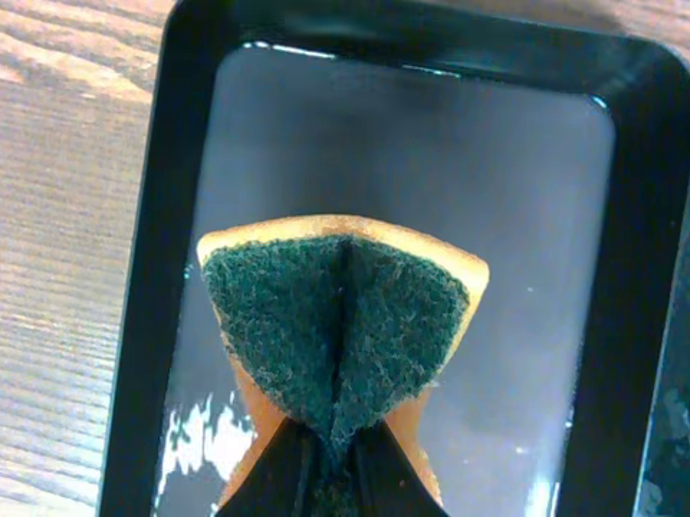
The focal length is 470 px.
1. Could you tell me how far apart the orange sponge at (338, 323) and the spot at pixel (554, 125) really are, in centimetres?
Roughly 16.2 centimetres.
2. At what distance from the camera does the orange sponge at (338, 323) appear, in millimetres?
Roughly 83 millimetres.
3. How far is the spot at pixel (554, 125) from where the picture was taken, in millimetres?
Roughly 199 millimetres.
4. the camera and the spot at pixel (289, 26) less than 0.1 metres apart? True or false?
False.
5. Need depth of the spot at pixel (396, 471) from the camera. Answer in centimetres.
Roughly 6.5 centimetres.
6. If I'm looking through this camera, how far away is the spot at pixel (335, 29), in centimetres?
Roughly 18.3 centimetres.
